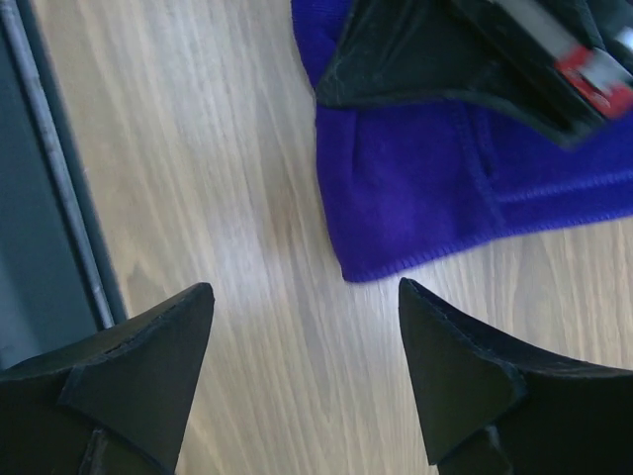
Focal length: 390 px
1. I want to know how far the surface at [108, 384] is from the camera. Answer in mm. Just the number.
76
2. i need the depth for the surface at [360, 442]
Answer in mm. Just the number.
259
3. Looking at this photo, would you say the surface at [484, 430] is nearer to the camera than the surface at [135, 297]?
Yes.
